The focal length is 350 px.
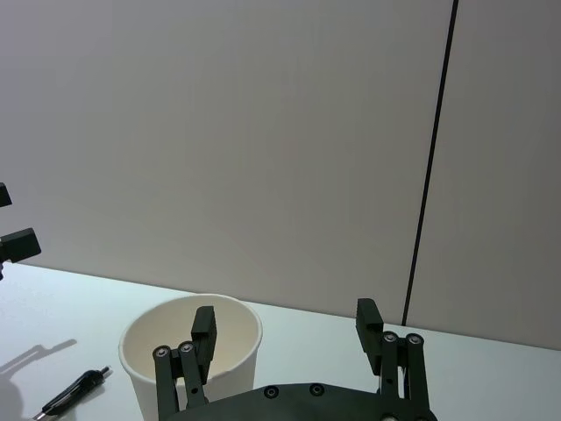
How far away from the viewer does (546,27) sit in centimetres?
27.8

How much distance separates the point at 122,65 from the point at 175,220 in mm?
191

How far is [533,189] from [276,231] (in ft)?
0.854

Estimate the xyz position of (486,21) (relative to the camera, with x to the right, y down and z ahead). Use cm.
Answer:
(17.5, -15.9, 28.8)

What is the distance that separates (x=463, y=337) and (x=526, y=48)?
298mm

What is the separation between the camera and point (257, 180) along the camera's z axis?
0.393 meters

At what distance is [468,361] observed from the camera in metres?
0.359

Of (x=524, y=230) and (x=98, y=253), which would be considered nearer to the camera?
(x=524, y=230)

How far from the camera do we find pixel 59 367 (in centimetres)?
34.9

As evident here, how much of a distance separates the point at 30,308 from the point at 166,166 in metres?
0.251

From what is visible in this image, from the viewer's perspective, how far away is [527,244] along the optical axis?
338 mm

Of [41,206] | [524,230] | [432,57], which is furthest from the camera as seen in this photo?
[41,206]

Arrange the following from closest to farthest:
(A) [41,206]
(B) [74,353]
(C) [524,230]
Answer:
(C) [524,230], (B) [74,353], (A) [41,206]

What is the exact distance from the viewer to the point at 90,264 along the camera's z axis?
503 mm

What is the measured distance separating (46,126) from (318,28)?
36.3 cm

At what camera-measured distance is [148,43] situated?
0.372m

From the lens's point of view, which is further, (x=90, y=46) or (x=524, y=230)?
(x=90, y=46)

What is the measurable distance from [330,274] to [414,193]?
0.134m

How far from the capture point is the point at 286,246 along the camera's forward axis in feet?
1.350

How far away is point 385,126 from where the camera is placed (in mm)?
338

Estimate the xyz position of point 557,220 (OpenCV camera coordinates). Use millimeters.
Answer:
(264, 9, 323)

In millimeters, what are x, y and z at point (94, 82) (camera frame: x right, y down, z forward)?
(-218, -151, 405)

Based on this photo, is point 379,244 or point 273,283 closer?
point 379,244
